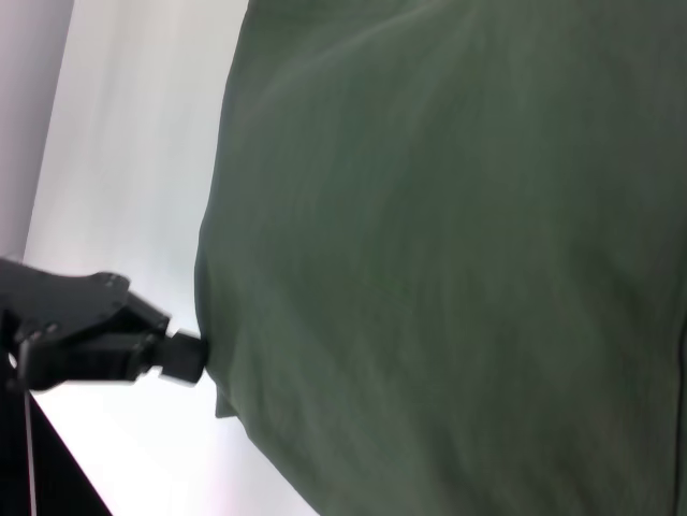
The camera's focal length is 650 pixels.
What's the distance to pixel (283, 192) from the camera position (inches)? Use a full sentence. Seen from the camera, pixel (283, 192) lies at a depth of 11.6 in.
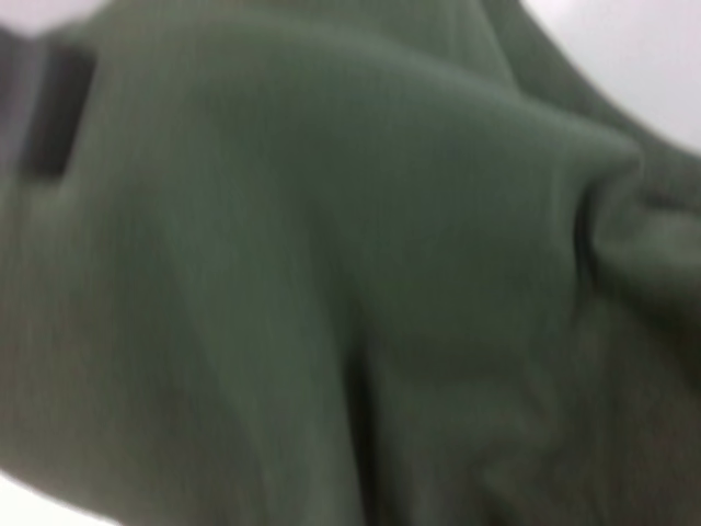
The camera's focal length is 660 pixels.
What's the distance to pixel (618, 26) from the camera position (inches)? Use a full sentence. Seen from the camera, pixel (618, 26) lies at a depth of 11.1 in.
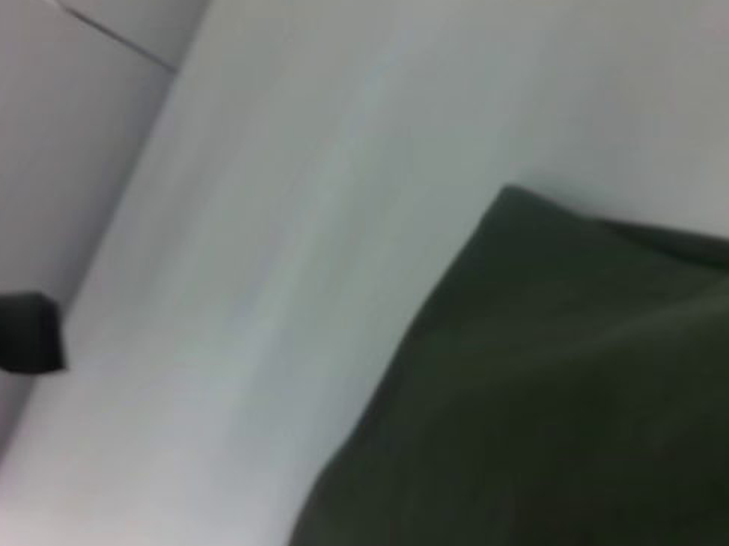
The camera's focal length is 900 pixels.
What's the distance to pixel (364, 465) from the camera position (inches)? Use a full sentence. Seen from the camera, pixel (364, 465) lies at a depth of 14.0 in.
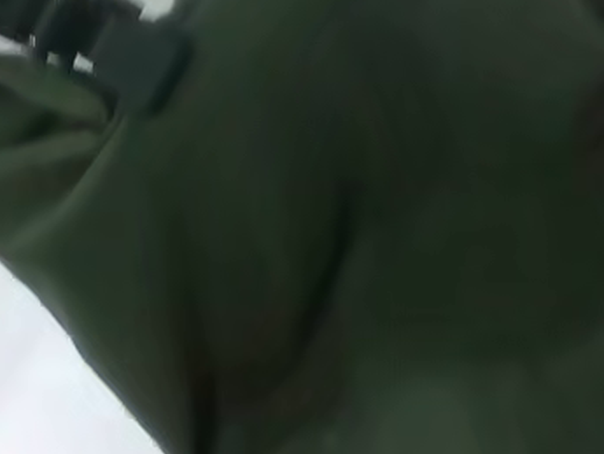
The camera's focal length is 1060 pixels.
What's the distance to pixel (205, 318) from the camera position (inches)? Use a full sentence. Seen from the camera, pixel (205, 318) lies at a depth of 13.3 in.
